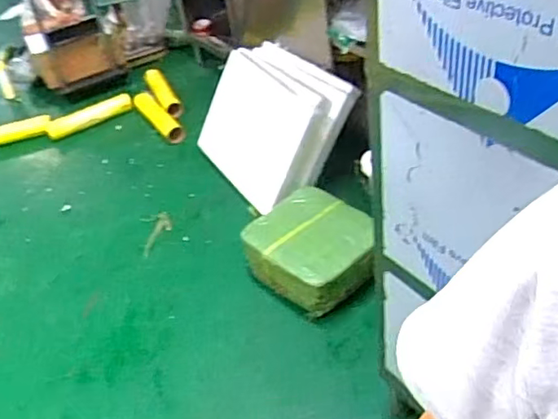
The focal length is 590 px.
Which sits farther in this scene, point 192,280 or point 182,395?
point 192,280

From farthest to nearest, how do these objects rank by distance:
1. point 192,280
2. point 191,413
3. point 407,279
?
point 192,280 → point 191,413 → point 407,279

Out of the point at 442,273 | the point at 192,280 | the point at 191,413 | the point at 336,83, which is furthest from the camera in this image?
the point at 336,83

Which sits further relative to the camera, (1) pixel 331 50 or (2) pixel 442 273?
(1) pixel 331 50

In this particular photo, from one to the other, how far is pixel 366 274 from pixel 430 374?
60.94 inches

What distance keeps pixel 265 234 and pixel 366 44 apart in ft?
2.599

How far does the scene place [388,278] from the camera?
1.217 m

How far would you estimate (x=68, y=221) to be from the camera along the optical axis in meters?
2.471

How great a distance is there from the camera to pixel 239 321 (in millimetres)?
1871

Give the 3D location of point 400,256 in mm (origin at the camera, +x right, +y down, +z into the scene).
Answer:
(236, 91, 1141)

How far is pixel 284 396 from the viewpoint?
172.9 cm

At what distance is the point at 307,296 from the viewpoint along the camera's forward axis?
1829 millimetres

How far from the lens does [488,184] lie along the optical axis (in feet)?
2.789

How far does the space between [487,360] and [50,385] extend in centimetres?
175.6

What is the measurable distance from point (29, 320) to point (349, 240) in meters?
1.131

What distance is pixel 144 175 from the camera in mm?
2621

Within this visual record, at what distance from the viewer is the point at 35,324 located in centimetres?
200.4

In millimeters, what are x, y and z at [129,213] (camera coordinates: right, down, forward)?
(-611, 18, 2405)

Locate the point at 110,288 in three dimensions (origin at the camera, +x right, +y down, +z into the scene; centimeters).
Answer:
(-60.0, 28.2, 208.7)

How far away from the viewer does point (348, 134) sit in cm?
221.6

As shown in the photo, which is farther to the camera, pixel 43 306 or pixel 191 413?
pixel 43 306

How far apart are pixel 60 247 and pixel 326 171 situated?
1.093 m

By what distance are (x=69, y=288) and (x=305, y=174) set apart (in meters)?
0.954
